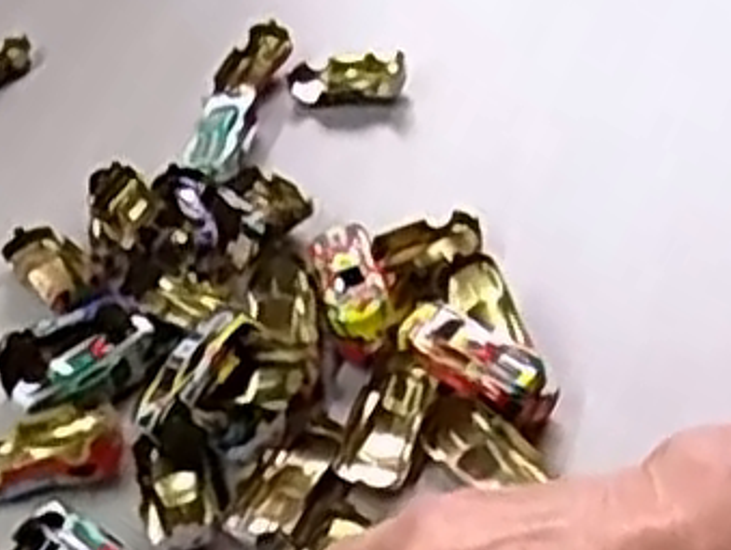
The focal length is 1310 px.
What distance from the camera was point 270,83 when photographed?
2.295 feet

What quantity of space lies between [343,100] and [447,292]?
173 millimetres

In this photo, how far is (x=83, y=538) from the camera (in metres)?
0.479

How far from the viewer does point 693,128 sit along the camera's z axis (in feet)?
2.978

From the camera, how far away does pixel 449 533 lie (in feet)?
1.276

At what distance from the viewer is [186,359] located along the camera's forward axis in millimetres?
519

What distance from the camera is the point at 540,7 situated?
89.8cm

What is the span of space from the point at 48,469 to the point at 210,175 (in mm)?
180

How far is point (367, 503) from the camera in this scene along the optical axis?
49.2 centimetres

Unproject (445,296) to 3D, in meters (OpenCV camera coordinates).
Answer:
(0.034, 0.009, 0.551)

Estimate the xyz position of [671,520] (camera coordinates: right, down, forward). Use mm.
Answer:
(85, 68, 365)

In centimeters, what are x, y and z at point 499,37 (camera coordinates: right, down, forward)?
(9.5, -16.9, 92.6)

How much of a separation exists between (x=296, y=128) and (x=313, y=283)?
0.141m

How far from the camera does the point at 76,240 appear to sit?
0.624 meters

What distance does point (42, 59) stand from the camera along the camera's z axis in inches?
30.12
